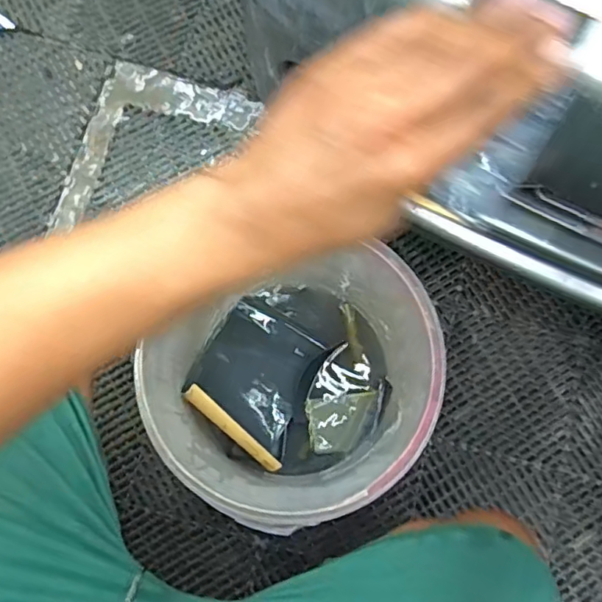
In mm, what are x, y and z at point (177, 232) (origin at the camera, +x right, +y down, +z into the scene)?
(-60, -33, 273)

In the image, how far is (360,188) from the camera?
268 mm

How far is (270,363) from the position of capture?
76.7 centimetres

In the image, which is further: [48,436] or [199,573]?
[199,573]

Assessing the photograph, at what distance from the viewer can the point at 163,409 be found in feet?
1.865

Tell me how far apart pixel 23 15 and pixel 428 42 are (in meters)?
0.973

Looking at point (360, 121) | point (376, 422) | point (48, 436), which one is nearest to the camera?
point (360, 121)

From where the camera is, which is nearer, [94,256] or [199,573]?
[94,256]

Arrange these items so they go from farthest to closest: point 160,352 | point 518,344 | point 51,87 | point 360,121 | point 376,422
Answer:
point 51,87 → point 518,344 → point 376,422 → point 160,352 → point 360,121

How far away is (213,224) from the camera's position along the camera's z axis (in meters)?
0.274

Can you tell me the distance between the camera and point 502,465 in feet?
2.717

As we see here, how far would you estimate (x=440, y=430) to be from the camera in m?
0.841

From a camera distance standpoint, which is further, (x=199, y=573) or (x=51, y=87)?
(x=51, y=87)

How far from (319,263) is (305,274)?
2.5cm

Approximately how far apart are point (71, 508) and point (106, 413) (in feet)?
1.128

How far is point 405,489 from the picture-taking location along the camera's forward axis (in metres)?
0.816

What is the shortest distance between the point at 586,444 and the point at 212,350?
0.563 m

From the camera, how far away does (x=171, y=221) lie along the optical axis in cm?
27.4

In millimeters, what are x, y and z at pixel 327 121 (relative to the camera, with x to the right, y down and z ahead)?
(12, -84, 264)

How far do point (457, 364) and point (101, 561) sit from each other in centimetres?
56.3

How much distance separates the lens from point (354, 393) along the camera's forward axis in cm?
75.1

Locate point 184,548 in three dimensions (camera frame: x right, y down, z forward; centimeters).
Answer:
(-16.5, 35.0, 79.5)
